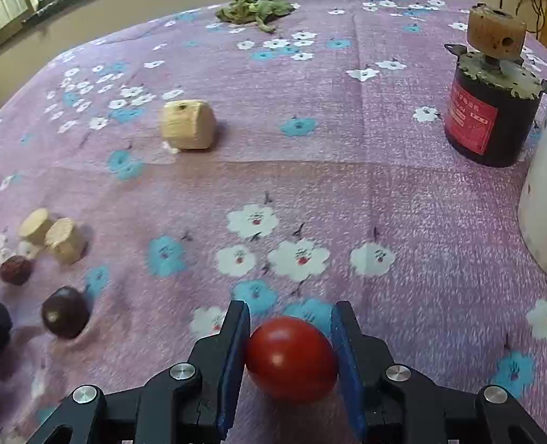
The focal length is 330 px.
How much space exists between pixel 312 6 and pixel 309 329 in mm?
454

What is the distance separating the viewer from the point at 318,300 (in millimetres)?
138

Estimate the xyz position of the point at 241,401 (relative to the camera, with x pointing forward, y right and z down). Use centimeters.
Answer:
(11.5, -1.3, 7.1)

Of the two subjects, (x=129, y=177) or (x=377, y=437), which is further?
(x=129, y=177)

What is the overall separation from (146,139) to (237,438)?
0.216 meters

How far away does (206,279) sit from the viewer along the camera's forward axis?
0.502ft

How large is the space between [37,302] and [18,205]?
0.406 feet

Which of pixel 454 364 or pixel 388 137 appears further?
pixel 388 137

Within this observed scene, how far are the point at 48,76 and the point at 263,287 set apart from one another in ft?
1.914

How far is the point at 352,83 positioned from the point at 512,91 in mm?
136

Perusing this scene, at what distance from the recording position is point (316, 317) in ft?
0.435

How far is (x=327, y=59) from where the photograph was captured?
0.907 ft

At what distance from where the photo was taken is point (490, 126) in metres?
0.148

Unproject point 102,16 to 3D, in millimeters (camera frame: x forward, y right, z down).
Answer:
(1023, -712, -846)

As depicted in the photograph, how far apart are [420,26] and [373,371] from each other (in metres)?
0.387

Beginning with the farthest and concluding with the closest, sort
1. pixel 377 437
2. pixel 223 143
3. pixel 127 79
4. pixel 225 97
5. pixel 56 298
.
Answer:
pixel 127 79 → pixel 225 97 → pixel 223 143 → pixel 56 298 → pixel 377 437

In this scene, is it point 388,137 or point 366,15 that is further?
point 366,15

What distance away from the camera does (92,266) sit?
6.63 inches

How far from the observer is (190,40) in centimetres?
38.0

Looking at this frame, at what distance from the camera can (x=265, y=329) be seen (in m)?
0.102

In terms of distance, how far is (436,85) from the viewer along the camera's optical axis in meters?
0.226

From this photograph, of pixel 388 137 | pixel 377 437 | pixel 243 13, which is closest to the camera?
pixel 377 437

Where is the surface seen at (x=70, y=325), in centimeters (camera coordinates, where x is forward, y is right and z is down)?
(13.5, -10.2, 5.1)
